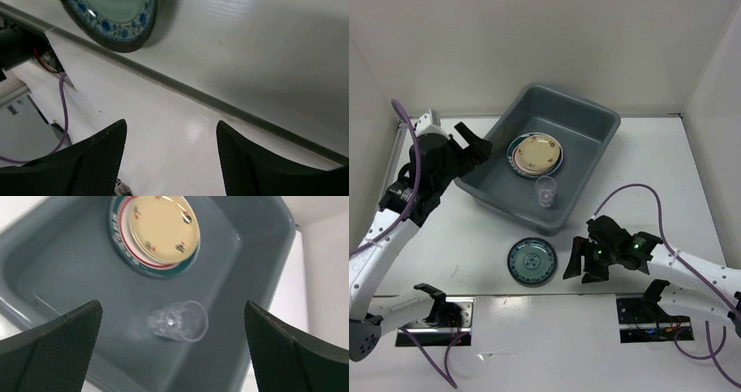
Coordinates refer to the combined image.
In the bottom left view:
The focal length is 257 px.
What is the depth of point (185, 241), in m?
0.532
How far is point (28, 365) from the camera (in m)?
0.078
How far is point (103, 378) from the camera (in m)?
0.272
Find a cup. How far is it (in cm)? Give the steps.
Position in the image: (177, 320)
Endpoints: (178, 302), (178, 340)
Apparent size = 340 − 302 = 38 px
True size ≈ 6.5 cm
Depth = focal length × true size ÷ apparent size = 257 × 6.5 ÷ 38 = 44.0 cm
